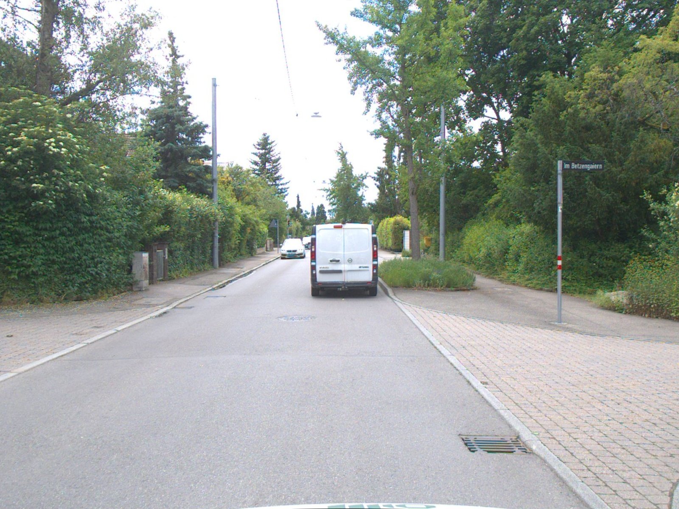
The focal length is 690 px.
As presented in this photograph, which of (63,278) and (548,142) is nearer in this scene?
(63,278)

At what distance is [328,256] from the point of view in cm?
1789

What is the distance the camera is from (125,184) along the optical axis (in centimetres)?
2047

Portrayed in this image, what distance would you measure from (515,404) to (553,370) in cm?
221

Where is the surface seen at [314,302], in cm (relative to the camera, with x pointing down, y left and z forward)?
(114, 62, 1692)

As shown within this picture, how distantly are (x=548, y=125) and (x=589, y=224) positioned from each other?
3257 millimetres

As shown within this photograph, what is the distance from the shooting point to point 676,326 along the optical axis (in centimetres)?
1417

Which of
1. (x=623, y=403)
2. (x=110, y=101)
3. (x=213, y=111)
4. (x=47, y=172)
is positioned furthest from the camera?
(x=213, y=111)

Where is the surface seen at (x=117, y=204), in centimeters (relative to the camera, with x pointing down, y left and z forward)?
(-128, 599, 1854)

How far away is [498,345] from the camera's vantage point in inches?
424

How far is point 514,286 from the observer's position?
21.3m

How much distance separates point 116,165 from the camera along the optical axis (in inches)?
756

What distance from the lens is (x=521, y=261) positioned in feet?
78.4

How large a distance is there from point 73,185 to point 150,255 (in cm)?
757

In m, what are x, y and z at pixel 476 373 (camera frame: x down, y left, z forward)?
(1.37, -1.67, 8.33)

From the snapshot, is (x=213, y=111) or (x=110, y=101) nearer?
(x=110, y=101)

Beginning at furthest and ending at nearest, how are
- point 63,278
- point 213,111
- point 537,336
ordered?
point 213,111, point 63,278, point 537,336

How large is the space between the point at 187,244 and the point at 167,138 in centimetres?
751

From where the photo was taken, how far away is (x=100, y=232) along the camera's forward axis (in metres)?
17.4

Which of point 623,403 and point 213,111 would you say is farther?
point 213,111

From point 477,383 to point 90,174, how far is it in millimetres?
12290

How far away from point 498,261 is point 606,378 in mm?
17449

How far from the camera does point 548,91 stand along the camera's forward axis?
2092cm
